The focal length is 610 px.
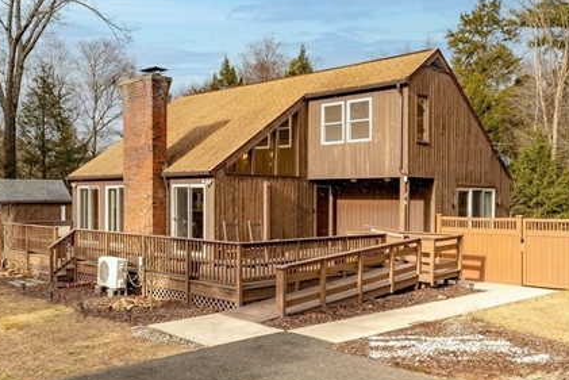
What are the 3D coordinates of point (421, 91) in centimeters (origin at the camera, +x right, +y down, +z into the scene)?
(411, -294, 1856)

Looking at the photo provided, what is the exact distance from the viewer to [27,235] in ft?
62.7

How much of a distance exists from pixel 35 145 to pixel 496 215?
1122 inches

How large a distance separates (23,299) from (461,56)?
3213cm

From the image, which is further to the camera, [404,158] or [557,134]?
[557,134]

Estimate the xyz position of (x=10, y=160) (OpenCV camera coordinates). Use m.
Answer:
(-14.35, -1.51, 31.96)

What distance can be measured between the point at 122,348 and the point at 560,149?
3034 centimetres

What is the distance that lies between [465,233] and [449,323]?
683cm

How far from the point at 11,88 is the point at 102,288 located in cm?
2230

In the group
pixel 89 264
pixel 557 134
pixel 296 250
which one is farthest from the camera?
pixel 557 134

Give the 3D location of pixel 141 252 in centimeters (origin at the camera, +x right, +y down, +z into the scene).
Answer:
(-346, 152, 1469)

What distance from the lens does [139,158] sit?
57.8ft

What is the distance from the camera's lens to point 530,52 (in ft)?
116

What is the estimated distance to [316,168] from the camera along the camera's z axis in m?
19.6

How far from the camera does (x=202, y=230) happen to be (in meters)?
17.5

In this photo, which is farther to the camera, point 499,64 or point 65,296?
point 499,64

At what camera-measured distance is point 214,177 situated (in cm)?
1675

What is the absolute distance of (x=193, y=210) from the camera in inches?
698

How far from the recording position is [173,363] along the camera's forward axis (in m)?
8.54

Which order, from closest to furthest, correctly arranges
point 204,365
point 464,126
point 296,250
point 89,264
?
point 204,365
point 296,250
point 89,264
point 464,126

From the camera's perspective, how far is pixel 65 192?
29.5 m

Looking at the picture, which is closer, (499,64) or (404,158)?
(404,158)

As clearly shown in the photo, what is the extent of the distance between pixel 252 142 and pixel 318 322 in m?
7.51
